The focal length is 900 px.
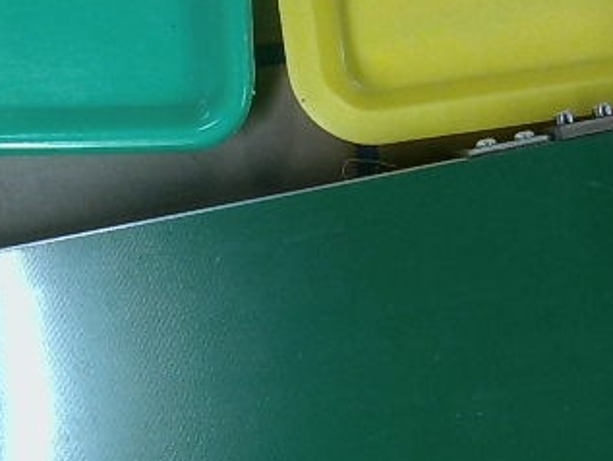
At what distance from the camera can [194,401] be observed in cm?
36.9

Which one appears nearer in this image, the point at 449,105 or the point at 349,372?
the point at 349,372

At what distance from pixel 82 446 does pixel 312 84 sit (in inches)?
7.17

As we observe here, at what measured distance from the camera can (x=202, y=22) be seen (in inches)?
16.56

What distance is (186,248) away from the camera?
0.365 m

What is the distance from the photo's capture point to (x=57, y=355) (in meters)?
0.372

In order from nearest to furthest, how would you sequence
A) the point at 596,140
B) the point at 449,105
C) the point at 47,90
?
1. the point at 596,140
2. the point at 449,105
3. the point at 47,90

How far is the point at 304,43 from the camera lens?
0.391 metres

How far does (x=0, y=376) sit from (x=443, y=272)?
0.621 ft

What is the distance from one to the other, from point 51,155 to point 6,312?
0.093 metres

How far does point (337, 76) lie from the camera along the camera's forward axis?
405 mm

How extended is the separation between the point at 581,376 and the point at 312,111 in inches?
6.20

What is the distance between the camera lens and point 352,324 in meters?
0.363

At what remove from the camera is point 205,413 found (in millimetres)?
369

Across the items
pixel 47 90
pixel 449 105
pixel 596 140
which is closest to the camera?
pixel 596 140

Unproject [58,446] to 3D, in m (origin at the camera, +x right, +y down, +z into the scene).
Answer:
(-0.105, 0.091, 0.374)

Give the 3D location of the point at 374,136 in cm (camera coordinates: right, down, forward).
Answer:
(2.9, -4.0, 39.3)

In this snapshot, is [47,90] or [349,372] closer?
[349,372]

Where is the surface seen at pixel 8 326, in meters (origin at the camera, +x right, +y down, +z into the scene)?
(-0.124, 0.040, 0.372)

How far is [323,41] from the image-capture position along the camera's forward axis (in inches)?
15.69

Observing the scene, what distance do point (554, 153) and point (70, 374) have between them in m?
0.215

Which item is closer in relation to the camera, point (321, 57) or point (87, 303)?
point (87, 303)

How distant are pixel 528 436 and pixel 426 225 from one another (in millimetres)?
96
